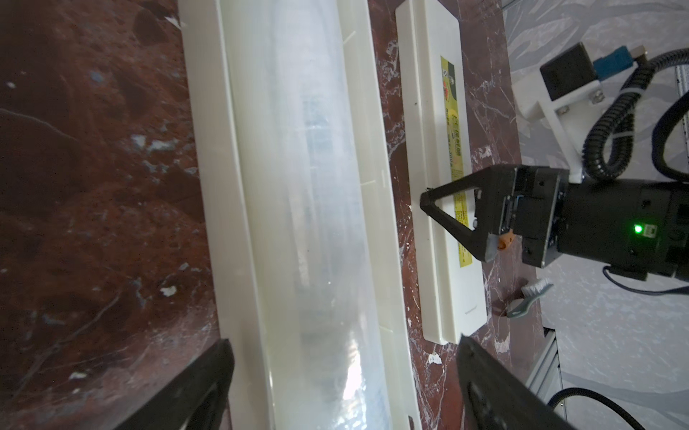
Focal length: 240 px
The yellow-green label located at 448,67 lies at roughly 27.1 centimetres from the camera.
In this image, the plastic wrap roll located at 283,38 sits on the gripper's left.
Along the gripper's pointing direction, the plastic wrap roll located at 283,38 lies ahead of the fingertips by 8.9 centimetres.
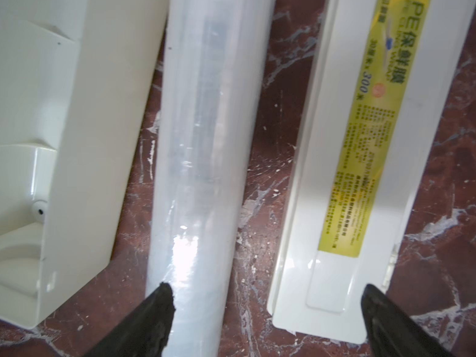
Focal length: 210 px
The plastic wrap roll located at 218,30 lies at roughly 11.8 centimetres from the camera.
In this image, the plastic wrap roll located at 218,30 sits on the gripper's left.
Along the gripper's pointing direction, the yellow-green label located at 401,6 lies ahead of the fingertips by 9.0 centimetres.
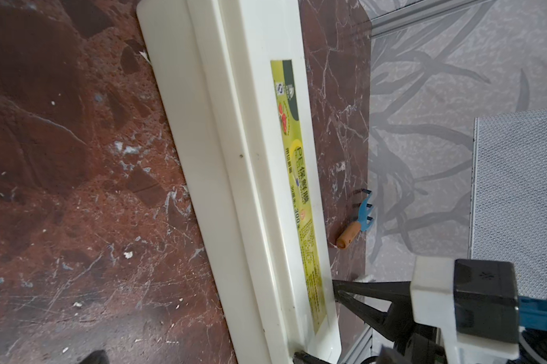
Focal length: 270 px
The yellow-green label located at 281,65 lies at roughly 17.6 centimetres from the camera.
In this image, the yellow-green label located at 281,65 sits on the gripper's right.
